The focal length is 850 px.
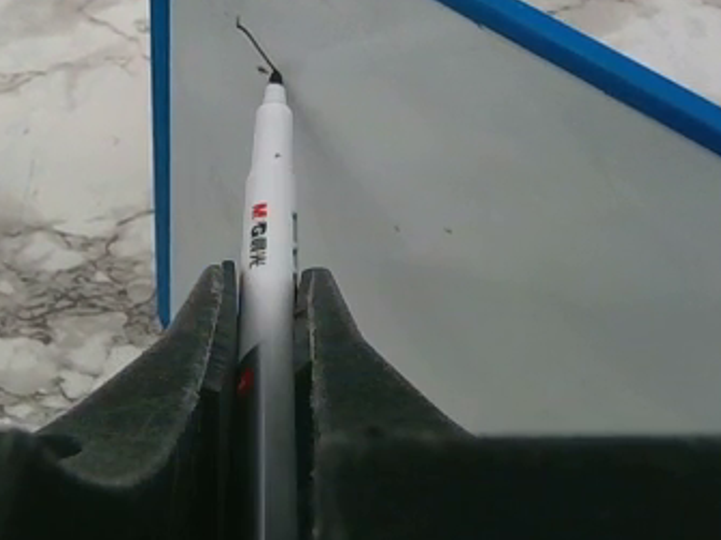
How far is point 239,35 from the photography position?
0.183 meters

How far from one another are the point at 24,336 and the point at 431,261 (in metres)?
0.219

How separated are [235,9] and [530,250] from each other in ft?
0.267

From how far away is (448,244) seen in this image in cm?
18.9

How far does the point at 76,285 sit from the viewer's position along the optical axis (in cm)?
35.6

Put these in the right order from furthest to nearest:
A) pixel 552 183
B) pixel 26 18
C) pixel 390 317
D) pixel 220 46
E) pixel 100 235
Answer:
pixel 26 18, pixel 100 235, pixel 390 317, pixel 220 46, pixel 552 183

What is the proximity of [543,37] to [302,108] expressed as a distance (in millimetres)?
65

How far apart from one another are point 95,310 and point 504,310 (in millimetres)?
214

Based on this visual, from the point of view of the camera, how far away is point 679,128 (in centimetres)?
13.6

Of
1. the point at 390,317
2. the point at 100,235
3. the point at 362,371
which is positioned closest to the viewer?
the point at 362,371

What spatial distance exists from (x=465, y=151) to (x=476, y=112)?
11mm

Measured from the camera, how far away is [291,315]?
134mm

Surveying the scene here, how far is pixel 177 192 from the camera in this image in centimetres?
24.6

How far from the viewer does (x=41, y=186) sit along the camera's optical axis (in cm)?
37.1

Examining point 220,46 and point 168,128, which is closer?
point 220,46

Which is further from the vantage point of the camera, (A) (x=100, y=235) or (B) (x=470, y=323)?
(A) (x=100, y=235)

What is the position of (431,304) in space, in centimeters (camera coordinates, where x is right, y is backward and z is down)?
(1.7, -20.8, 0.8)

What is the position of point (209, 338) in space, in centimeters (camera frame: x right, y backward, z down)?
(-2.0, -11.1, 0.9)

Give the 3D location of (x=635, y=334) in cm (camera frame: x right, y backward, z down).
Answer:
(5.5, -17.4, 1.2)

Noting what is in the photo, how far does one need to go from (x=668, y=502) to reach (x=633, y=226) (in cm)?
12.8

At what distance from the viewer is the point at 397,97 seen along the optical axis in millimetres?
169

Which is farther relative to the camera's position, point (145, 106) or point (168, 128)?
point (145, 106)

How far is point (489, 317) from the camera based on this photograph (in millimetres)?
198
